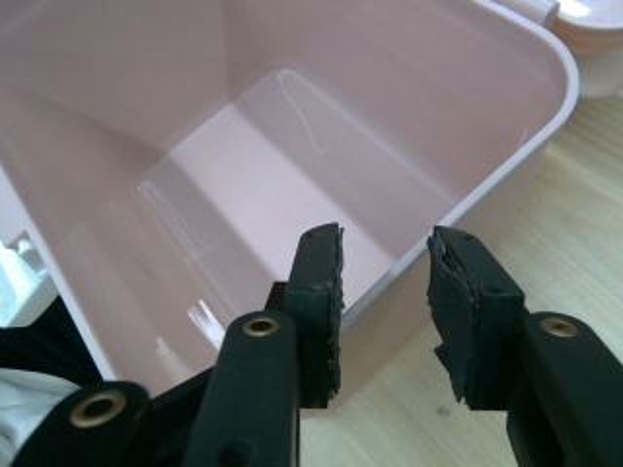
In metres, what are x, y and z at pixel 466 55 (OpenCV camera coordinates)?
(0.057, -0.066, 0.152)

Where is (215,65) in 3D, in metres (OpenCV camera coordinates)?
(-0.062, -0.110, 0.281)

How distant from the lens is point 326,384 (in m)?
0.079

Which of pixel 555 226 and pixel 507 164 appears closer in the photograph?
pixel 507 164

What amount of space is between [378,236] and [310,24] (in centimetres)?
13.4

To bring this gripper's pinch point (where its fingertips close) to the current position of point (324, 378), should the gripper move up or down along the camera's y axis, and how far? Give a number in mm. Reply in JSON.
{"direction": "down", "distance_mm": 20}

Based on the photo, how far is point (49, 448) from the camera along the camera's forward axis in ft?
0.181

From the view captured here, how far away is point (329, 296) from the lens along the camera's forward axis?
7.5cm

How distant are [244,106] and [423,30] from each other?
16.8 cm

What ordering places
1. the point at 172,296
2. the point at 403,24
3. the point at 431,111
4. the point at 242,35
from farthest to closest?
the point at 242,35 → the point at 172,296 → the point at 431,111 → the point at 403,24

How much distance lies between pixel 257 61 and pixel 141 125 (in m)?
0.089

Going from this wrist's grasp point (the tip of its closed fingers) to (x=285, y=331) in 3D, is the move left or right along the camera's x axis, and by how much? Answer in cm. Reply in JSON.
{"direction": "left", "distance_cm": 2.3}

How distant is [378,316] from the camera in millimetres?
106

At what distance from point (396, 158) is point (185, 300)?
15.2 centimetres

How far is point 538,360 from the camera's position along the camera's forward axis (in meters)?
0.061

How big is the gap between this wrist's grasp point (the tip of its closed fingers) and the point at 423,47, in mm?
107

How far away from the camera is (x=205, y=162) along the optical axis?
0.294m

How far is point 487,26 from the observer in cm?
13.3

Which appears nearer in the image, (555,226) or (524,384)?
(524,384)

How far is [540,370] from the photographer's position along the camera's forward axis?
0.195 ft

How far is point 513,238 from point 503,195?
0.131 meters

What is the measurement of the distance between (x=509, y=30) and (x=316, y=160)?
0.159 m

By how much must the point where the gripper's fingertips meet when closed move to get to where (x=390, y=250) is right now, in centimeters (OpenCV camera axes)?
(2.6, 0.3, 12.6)

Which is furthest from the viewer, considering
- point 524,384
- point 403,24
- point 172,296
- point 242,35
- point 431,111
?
point 242,35

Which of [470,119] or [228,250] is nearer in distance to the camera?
[470,119]

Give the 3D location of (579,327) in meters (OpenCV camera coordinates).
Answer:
(0.044, 0.015, 0.065)

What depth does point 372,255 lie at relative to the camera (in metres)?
0.238
